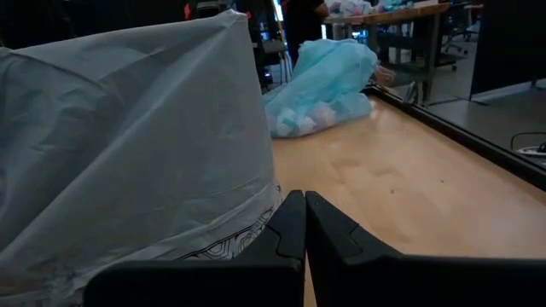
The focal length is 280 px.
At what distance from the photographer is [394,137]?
57.8 cm

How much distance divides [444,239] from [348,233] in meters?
0.331

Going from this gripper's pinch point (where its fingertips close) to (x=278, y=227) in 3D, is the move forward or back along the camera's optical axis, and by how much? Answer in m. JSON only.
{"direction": "back", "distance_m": 0.036}

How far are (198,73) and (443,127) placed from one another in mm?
571

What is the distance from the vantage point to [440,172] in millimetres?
446

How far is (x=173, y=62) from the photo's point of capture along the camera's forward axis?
5.51 inches

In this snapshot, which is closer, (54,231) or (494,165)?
(54,231)

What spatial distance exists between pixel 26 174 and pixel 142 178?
4.8 centimetres

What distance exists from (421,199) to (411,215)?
4.1cm

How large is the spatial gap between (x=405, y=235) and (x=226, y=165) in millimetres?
275

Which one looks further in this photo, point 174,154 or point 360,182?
point 360,182

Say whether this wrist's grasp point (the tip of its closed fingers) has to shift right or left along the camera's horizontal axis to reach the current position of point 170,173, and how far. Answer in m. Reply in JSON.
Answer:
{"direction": "left", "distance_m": 0.068}

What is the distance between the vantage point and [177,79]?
13.9cm

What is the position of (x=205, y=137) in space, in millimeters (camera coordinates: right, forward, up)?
(-40, 156, 10)

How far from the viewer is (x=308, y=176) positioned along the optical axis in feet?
1.591

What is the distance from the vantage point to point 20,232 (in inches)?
5.08

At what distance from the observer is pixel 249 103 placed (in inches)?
6.62

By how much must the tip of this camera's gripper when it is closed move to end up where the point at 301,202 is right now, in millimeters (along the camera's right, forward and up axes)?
(-3, -19, 3)

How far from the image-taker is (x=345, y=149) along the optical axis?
0.556 meters

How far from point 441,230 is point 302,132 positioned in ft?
1.120

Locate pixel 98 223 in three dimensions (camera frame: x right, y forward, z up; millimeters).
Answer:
(-91, 140, -35)

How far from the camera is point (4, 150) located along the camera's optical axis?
0.125 metres

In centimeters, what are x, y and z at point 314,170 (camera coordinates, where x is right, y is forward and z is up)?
(6.7, 50.0, -2.7)

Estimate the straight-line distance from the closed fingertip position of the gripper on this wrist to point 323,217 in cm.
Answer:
3.0

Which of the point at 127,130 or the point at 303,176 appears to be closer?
the point at 127,130
